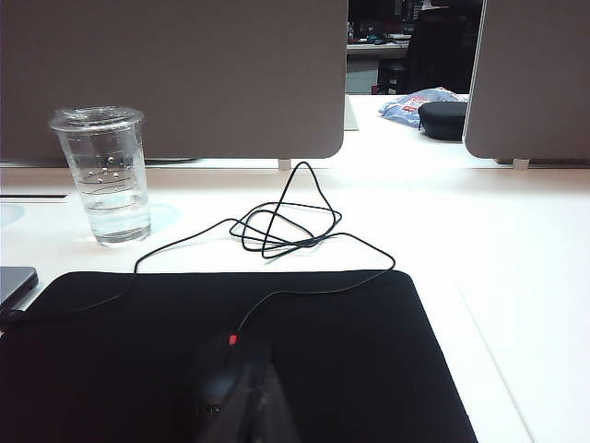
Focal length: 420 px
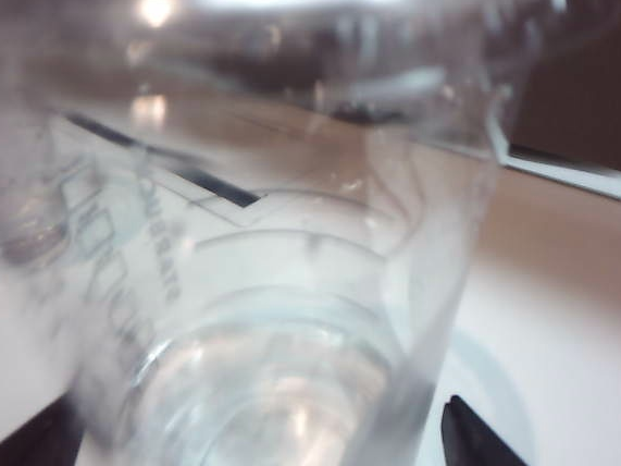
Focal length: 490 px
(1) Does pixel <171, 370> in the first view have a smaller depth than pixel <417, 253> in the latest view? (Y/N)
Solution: N
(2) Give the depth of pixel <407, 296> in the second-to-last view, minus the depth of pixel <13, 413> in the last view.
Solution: 0.215 m
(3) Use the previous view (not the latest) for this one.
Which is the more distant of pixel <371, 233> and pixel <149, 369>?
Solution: pixel <371, 233>
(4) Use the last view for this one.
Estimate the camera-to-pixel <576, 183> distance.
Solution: approx. 0.305 m
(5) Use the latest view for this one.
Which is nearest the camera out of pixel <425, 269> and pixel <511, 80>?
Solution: pixel <425, 269>
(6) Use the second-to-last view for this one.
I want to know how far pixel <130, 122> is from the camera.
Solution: approx. 0.447 m
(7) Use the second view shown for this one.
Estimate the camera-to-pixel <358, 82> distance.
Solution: approx. 0.341 m
